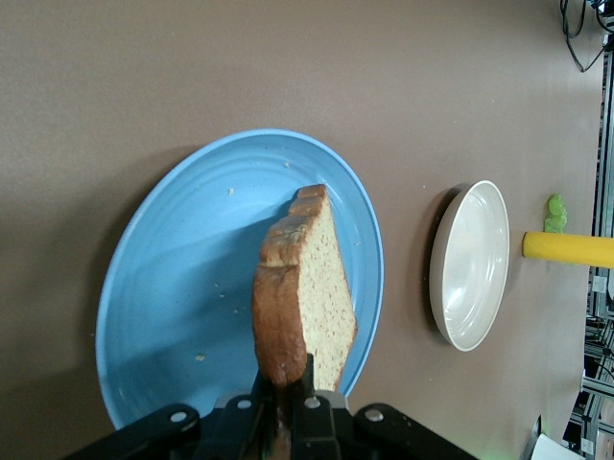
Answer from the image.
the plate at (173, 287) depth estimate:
7.2 inches
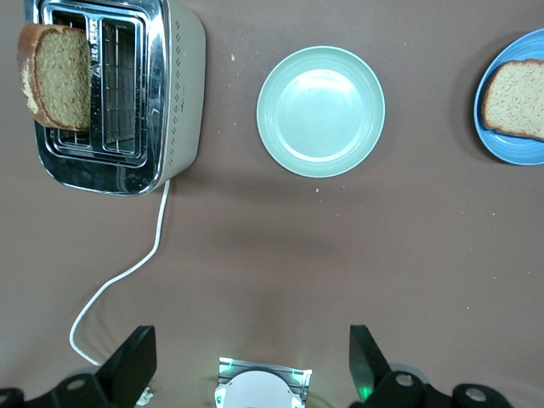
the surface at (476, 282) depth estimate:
24.2 inches
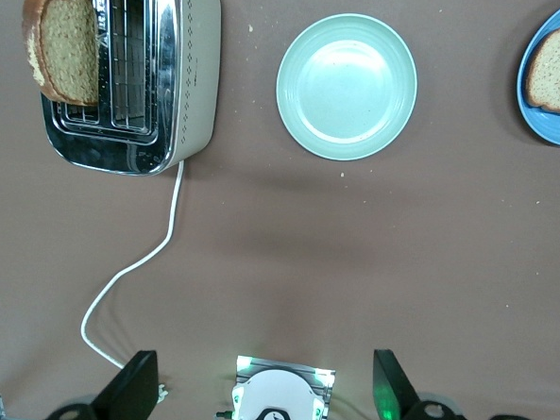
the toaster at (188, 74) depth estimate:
16.4 inches
